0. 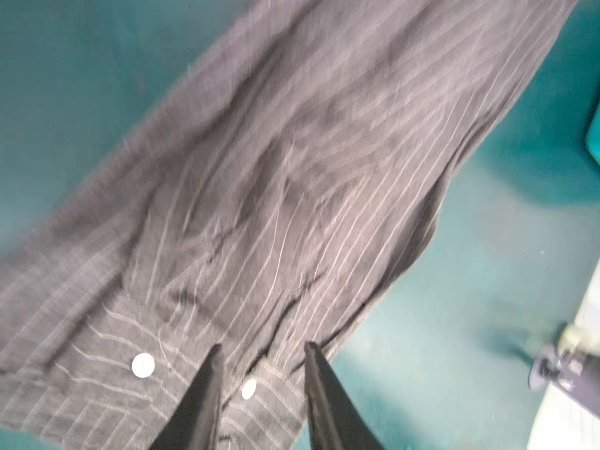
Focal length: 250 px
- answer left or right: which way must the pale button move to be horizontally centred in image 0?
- Right.
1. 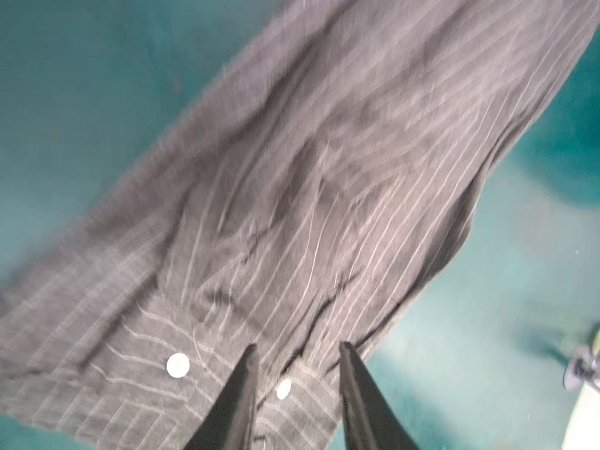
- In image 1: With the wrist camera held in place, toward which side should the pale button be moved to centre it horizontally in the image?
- Right.
